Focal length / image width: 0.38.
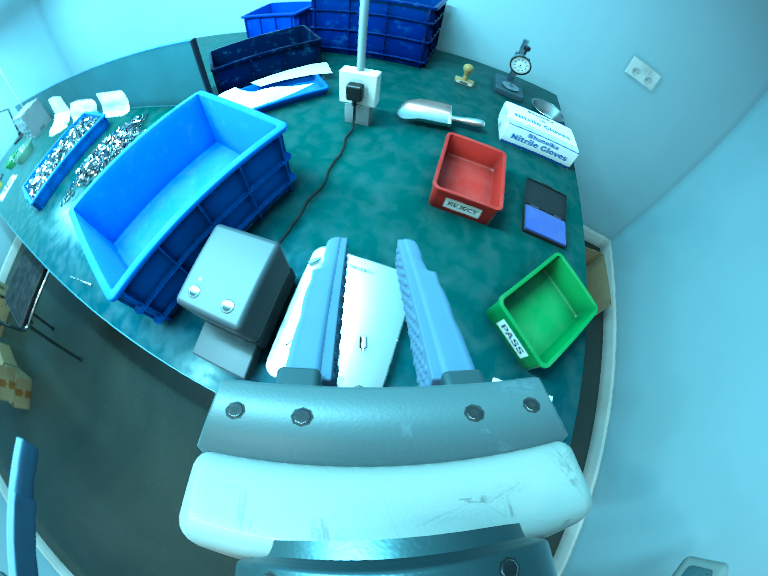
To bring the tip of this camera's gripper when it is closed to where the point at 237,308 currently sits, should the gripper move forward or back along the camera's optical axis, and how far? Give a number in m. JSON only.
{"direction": "forward", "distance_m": 0.144}

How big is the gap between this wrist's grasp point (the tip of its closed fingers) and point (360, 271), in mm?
283

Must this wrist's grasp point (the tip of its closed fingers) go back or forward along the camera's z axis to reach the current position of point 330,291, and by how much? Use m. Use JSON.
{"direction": "back", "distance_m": 0.054}

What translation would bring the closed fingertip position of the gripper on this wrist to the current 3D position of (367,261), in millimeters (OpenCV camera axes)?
(-19, -21, 289)

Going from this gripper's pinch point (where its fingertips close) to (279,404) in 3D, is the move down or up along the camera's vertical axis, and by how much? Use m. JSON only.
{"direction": "down", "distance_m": 0.046}

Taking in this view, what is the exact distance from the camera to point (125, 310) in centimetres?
39.7

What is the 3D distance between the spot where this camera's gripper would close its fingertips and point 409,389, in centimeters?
11.3

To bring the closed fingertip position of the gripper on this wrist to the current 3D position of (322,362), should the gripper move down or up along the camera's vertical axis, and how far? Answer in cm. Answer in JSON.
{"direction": "down", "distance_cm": 4.3}

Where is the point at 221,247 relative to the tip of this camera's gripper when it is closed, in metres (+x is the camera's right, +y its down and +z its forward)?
(-0.206, -0.032, 0.171)

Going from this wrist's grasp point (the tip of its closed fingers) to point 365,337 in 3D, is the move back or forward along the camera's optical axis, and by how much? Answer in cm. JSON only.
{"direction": "forward", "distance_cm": 23.5}

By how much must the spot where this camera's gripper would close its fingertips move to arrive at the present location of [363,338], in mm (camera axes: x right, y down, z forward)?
(-22, 92, 234)

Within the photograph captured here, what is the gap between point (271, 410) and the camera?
5.5cm

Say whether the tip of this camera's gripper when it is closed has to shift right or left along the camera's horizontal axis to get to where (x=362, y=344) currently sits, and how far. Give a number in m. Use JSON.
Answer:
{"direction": "left", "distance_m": 0.023}

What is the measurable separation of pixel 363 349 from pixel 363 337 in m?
0.017

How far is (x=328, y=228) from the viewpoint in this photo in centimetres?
49.3

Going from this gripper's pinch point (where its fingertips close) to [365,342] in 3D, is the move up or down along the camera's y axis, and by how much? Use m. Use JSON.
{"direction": "down", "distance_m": 0.097}

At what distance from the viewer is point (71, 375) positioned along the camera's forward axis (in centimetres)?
90.3

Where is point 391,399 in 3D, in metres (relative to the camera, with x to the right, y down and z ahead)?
(0.002, 0.024, 0.060)
